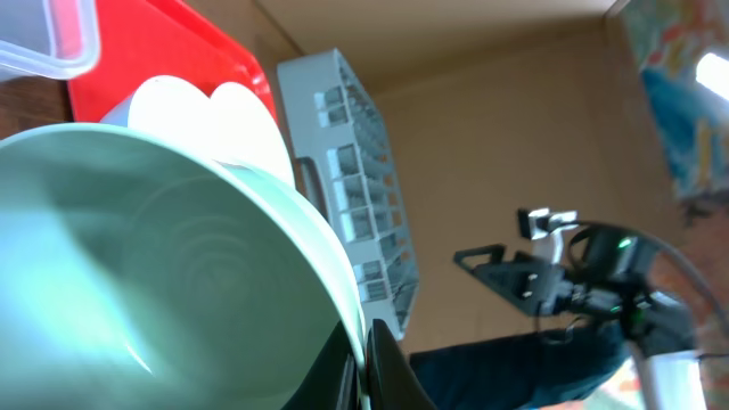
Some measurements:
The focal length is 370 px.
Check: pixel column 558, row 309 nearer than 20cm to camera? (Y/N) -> N.
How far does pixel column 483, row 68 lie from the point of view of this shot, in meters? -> 1.037m.
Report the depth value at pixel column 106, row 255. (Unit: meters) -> 0.124m.
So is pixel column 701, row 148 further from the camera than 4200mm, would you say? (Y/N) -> N.
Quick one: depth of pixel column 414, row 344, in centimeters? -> 110.9cm.
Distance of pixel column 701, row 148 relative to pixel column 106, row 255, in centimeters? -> 276.0cm.
